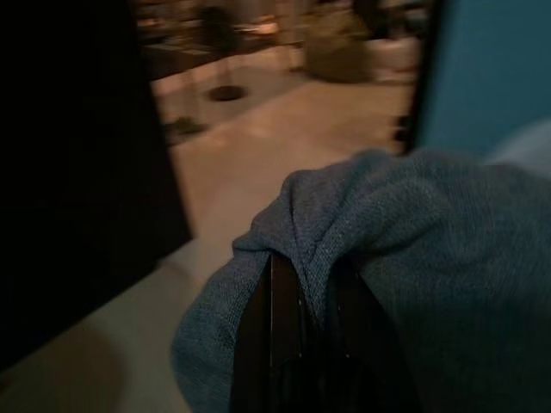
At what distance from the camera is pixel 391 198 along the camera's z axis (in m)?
0.093

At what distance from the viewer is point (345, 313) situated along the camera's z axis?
0.247 feet

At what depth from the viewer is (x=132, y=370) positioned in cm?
89.2

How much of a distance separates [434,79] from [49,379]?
1075 millimetres

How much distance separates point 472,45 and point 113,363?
3.350 feet

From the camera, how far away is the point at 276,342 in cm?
7.2

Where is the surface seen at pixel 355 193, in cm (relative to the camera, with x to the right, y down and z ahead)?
(2.2, -0.3, 9.9)

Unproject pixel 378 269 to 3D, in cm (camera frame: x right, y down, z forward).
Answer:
(2.8, 1.8, 9.4)

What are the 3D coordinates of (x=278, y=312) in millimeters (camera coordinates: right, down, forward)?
(1, 24, 77)

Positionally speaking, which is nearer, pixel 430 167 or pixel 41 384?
pixel 430 167

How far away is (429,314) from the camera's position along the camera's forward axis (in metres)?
0.092

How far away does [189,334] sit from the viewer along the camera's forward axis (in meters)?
0.108

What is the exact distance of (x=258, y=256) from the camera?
0.337 ft

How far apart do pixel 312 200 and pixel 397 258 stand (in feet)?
0.092

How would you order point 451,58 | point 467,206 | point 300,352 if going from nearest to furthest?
point 300,352 < point 467,206 < point 451,58

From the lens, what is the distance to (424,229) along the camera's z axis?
3.62 inches

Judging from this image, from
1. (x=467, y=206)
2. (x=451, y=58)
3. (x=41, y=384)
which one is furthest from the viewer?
(x=41, y=384)

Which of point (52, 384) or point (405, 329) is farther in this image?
point (52, 384)

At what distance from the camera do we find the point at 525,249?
0.092 meters

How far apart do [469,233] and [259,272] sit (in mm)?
58

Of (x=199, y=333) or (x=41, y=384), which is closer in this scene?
(x=199, y=333)

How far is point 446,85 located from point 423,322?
1.129 feet

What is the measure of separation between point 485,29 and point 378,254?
1.079 ft
